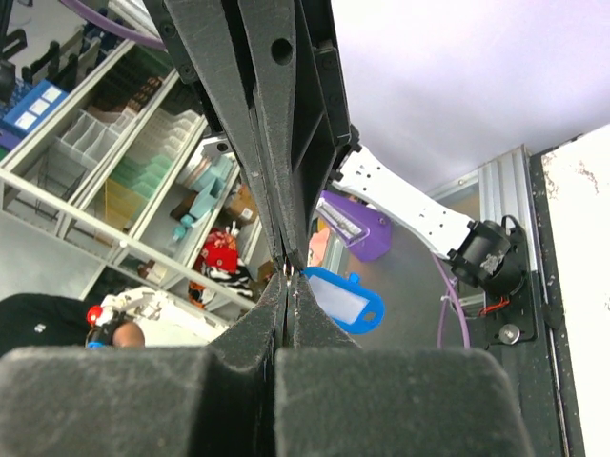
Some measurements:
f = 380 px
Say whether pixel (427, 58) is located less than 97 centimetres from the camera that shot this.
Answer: yes
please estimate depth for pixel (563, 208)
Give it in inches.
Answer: 23.1 inches
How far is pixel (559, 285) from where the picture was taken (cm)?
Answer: 53.7 centimetres
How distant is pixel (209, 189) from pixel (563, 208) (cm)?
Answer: 199.3 centimetres
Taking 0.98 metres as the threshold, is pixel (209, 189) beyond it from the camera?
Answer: yes
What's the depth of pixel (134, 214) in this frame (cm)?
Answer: 199.7 centimetres
